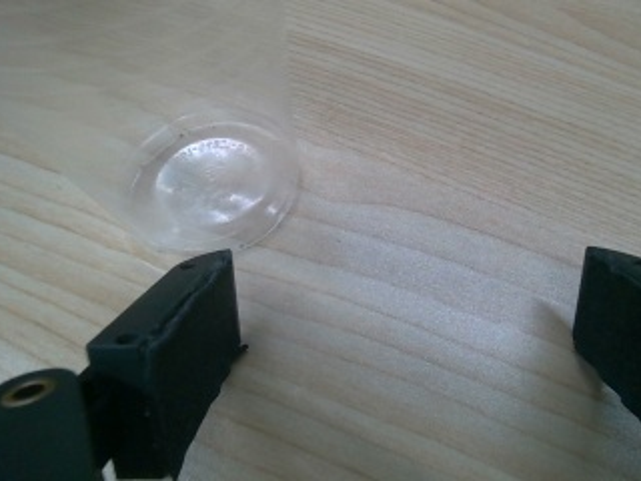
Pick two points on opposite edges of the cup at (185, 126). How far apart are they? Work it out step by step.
True span ≈ 8.9 cm
Opposite edges: (5, 126), (289, 126)
Apparent span = 289 − 5 = 284 px
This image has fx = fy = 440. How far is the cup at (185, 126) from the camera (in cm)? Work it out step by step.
Depth = focal length × true span / apparent span = 440 × 8.9 / 284 = 13.8 cm
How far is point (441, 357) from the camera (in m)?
0.101
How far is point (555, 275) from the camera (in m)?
0.111
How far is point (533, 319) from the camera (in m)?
0.105
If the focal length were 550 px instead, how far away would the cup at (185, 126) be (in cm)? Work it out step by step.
Depth = focal length × true span / apparent span = 550 × 8.9 / 284 = 17.2 cm
